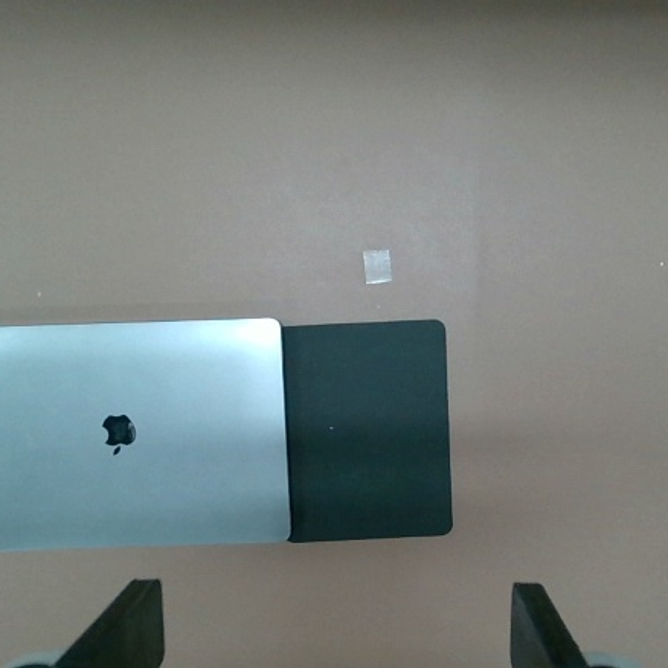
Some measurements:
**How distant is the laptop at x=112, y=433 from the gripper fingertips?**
17.5 inches from the fingertips.

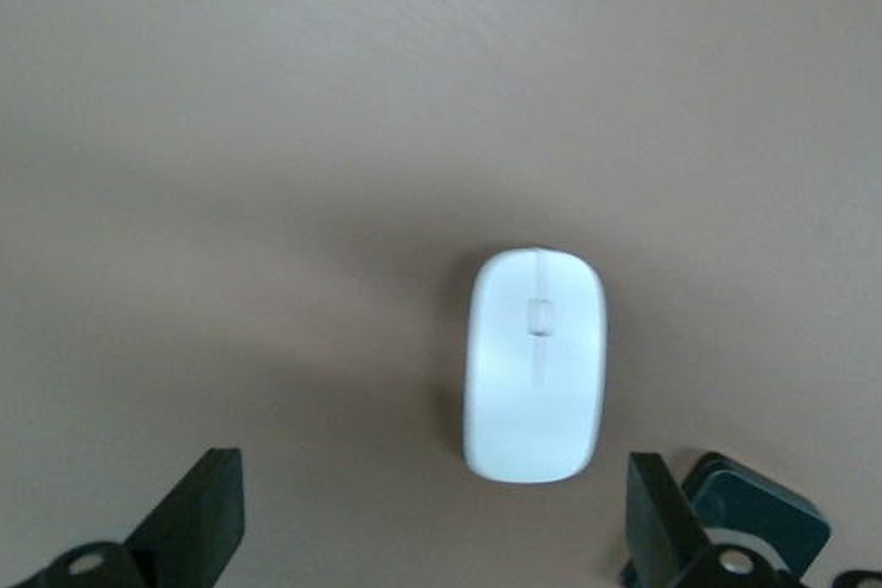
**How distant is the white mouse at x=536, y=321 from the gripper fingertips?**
5.0 inches from the fingertips.

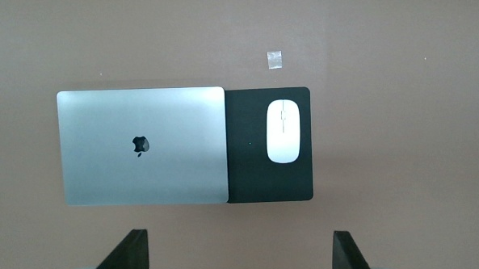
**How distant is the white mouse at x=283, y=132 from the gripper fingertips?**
15.8 inches from the fingertips.

